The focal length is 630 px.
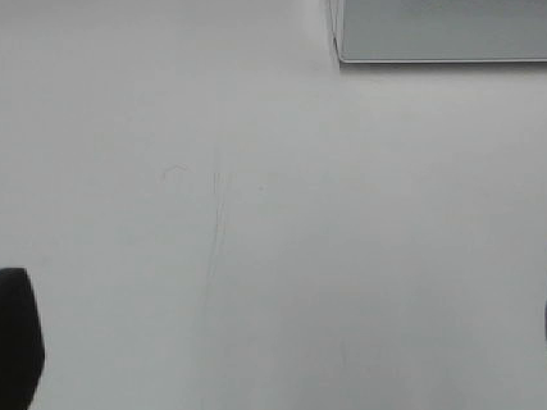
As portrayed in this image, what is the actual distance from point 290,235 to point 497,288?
14.1 centimetres

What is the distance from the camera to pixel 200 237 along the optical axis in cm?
44.2

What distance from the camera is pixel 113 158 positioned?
487 millimetres

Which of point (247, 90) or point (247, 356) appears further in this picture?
point (247, 90)

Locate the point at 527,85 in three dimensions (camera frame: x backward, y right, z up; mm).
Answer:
(-529, 217, 102)

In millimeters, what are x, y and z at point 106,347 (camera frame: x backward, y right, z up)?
(-396, -100, -85)

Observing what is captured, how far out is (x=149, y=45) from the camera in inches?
22.38

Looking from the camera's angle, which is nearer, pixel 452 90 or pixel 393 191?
pixel 393 191

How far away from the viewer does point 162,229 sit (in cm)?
44.6

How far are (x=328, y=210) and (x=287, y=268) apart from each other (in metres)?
0.056

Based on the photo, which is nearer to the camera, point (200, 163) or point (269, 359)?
point (269, 359)

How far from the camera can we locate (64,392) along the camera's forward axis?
0.380 m

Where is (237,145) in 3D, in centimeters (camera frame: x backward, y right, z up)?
(-49.3, -2.8, 4.7)

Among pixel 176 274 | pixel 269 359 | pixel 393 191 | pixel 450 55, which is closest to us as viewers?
pixel 269 359

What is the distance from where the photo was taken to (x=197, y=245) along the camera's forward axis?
17.28 inches

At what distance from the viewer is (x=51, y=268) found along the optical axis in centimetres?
42.9

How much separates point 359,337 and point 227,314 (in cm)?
8.3

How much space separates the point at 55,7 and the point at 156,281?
12.97 inches

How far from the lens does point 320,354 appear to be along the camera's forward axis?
0.390 m

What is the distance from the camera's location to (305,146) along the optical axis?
49.1 cm

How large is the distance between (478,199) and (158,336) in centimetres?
24.2

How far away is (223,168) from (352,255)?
0.121 metres

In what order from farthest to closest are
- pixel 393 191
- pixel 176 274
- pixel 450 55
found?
pixel 450 55 → pixel 393 191 → pixel 176 274
